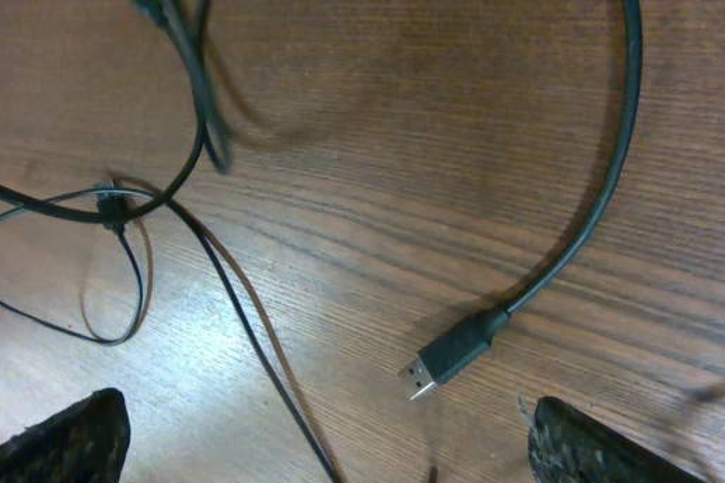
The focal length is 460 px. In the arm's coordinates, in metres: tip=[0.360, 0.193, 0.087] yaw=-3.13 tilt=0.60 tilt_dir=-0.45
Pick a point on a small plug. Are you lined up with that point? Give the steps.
Small plug: at (456, 347)
Going straight down, the gripper lands at: (464, 304)
Error right in the picture ≈ -0.001 m
Error up in the picture ≈ -0.017 m
Picture right, in the arm's axes = (cos(yaw), sin(yaw)) = (cos(-3.13), sin(-3.13)) = (-1.000, -0.012)
Picture up, in the arm's axes = (-sin(yaw), cos(yaw)) = (0.012, -1.000)
Move = error right × picture right + error up × picture up = -0.001 × (-1.000, -0.012) + (-0.017) × (0.012, -1.000) = (0.001, 0.017) m
Goal = tip + move = (0.360, 0.193) + (0.001, 0.017) = (0.361, 0.210) m
Distance to move = √(0.001² + 0.017²) = 0.017 m
Lined up (within 0.02 m)? 0.017 < 0.02, so yes
